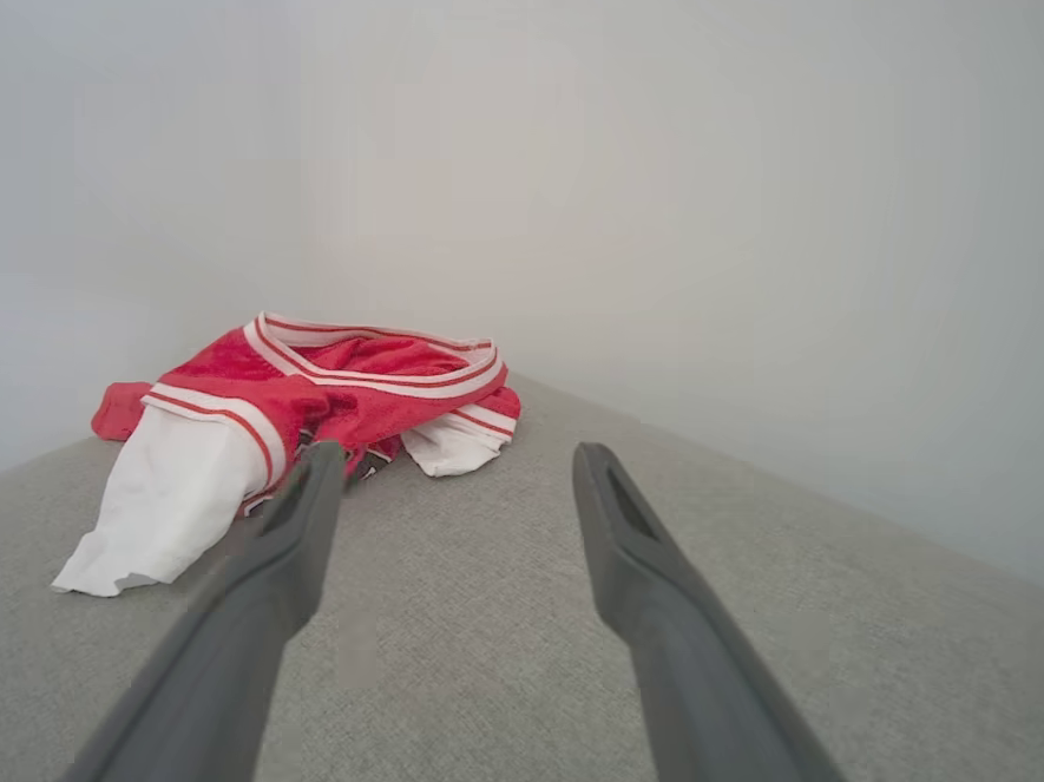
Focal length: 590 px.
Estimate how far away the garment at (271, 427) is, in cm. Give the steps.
Physical span ≈ 24.8 cm
Edge pixels: (107, 488), (493, 345)
Span in pixels = √((493 − 107)² + (488 − 345)²) = 412 px
Distance = focal length × physical span / span in pixels = 590 × 24.8 / 412 = 35.5 cm
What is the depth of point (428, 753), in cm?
21.4
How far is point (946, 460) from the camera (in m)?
0.43
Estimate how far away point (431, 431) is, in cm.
37.6
